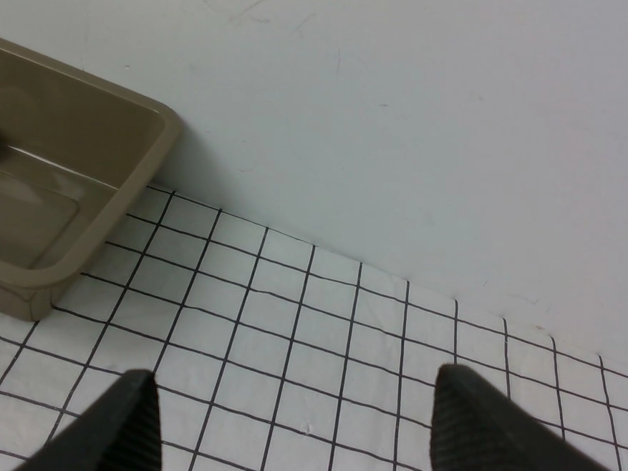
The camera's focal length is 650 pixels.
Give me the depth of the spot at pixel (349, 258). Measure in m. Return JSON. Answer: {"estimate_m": 0.631}
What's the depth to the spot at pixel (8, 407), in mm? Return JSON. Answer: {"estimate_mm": 433}
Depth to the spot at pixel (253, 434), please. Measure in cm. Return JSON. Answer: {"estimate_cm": 47.4}
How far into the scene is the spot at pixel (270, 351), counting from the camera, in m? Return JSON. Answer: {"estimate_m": 0.529}
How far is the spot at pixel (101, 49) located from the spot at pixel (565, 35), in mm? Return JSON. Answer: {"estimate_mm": 362}
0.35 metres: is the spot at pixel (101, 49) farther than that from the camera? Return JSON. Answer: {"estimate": true}
